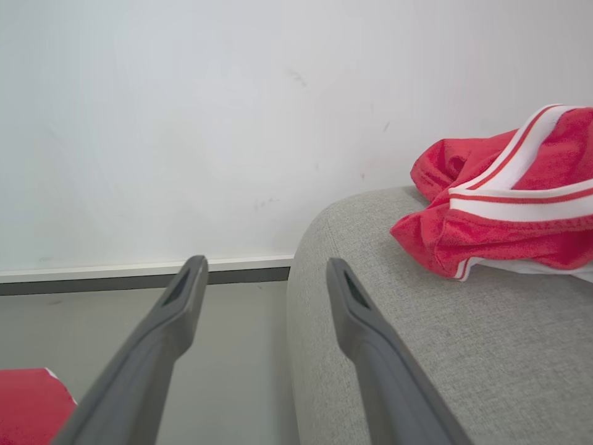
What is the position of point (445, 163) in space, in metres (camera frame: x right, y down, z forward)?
(0.144, -0.057, 0.308)

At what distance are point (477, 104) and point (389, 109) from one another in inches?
6.31

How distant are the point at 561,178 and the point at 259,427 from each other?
476 millimetres

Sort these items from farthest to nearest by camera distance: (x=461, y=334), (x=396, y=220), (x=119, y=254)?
(x=119, y=254) → (x=396, y=220) → (x=461, y=334)

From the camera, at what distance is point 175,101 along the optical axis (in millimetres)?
493

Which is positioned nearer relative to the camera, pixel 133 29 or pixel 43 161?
pixel 133 29

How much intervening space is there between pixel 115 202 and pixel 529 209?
2.039 feet

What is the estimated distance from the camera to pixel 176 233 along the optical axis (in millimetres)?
617

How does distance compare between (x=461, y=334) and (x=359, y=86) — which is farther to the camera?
(x=359, y=86)

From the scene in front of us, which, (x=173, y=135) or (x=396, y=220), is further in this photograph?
(x=173, y=135)

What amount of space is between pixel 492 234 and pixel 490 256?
0.048ft

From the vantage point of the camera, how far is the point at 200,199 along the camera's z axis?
1.920ft

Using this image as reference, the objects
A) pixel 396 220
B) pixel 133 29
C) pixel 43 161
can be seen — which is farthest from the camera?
pixel 43 161

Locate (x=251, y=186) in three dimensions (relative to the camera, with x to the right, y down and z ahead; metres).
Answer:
(-0.090, -0.070, 0.587)

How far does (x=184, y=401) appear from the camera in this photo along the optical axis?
462 millimetres

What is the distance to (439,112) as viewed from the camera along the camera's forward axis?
1.851ft

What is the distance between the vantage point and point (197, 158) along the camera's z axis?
21.44 inches

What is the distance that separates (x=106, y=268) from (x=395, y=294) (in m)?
0.647

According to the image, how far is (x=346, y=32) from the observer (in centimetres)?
48.2

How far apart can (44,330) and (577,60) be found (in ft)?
3.715

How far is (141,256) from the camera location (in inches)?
24.95

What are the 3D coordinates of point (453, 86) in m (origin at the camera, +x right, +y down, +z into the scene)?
(0.265, -0.230, 0.544)

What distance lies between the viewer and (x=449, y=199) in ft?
0.664
